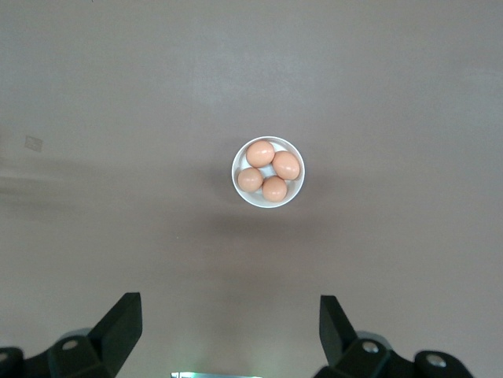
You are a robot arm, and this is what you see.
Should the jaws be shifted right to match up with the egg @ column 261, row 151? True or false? True.
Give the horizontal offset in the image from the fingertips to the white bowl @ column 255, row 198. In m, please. Right 0.018 m.
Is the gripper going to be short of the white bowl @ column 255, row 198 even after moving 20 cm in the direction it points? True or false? True.
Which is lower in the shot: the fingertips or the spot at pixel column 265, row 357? The spot at pixel column 265, row 357.
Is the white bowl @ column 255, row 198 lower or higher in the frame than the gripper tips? Higher.
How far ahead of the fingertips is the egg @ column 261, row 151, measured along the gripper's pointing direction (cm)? Approx. 33.8 cm.
